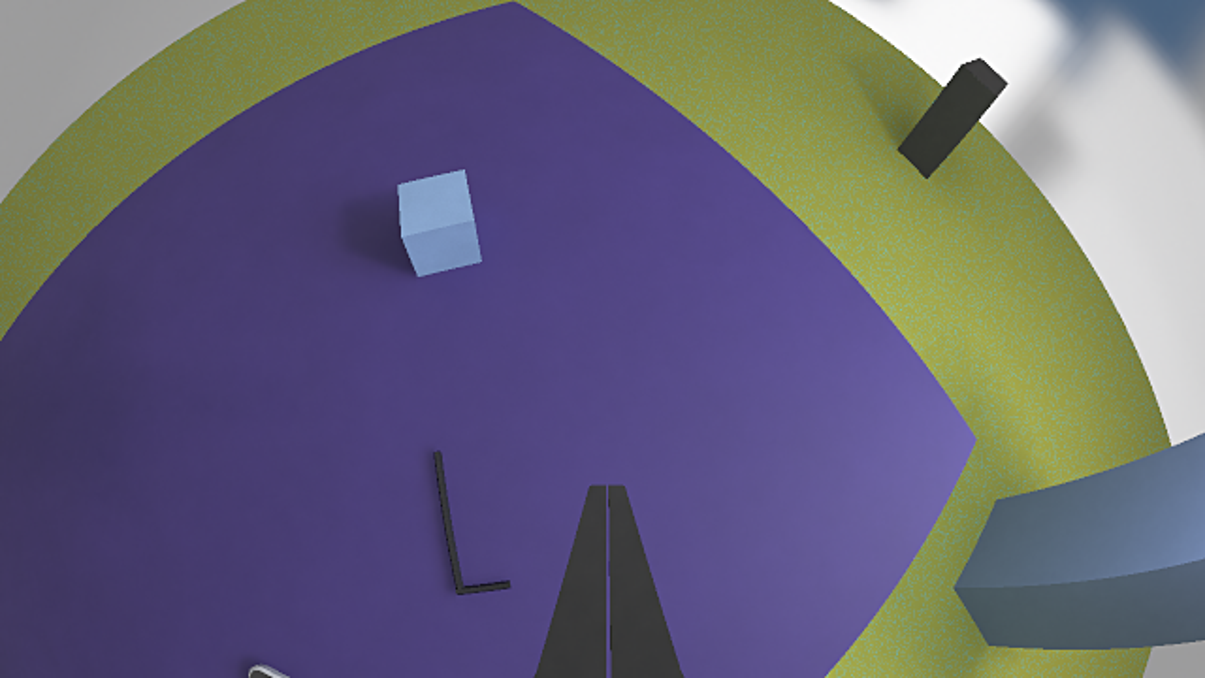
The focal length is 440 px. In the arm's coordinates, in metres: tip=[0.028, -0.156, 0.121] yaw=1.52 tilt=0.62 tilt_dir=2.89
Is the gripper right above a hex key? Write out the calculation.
Hex key: at (452, 541)
Where the gripper would land, going straight down: (574, 507)
Error right in the image ≈ -0.060 m
Error up in the image ≈ -0.021 m
Image right, in the arm's axes = (cos(yaw), sin(yaw)) = (cos(1.52), sin(1.52)) = (0.051, 0.999)
Image up, in the arm's axes = (-sin(yaw), cos(yaw)) = (-0.999, 0.051)
Move = error right * image right + error up * image up = -0.060 * (0.051, 0.999) + (-0.021) * (-0.999, 0.051) = (0.018, -0.061) m
New position = tip + move = (0.028, -0.156) + (0.018, -0.061) = (0.046, -0.217) m
Length of the move = sqrt(0.018^2 + (-0.061)^2) = 0.064 m
Lined up (within 0.02 m)? 0.064 >= 0.02, so no
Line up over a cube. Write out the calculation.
Cube: at (437, 223)
Where the gripper would land, going straight down: (574, 507)
Error right in the image ≈ -0.080 m
Error up in the image ≈ 0.137 m
Image right, in the arm's axes = (cos(yaw), sin(yaw)) = (cos(1.52), sin(1.52)) = (0.051, 0.999)
Image up, in the arm's axes = (-sin(yaw), cos(yaw)) = (-0.999, 0.051)
Move = error right * image right + error up * image up = -0.080 * (0.051, 0.999) + 0.137 * (-0.999, 0.051) = (-0.141, -0.073) m
New position = tip + move = (0.028, -0.156) + (-0.141, -0.073) = (-0.113, -0.229) m
Length of the move = sqrt((-0.141)^2 + (-0.073)^2) = 0.159 m
Already lined up (within 0.02 m)? 0.159 >= 0.02, so no
